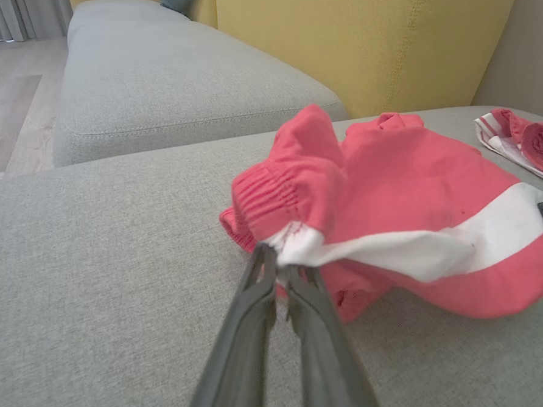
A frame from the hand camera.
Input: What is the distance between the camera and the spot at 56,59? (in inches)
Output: 84.0 in
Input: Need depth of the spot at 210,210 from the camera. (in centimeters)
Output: 23.7 cm
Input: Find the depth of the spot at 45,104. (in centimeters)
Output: 143.3 cm
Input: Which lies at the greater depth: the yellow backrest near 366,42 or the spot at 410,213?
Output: the yellow backrest near 366,42
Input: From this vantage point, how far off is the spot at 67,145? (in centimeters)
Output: 46.5 cm
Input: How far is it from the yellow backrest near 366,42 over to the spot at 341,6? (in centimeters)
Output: 11.4 cm
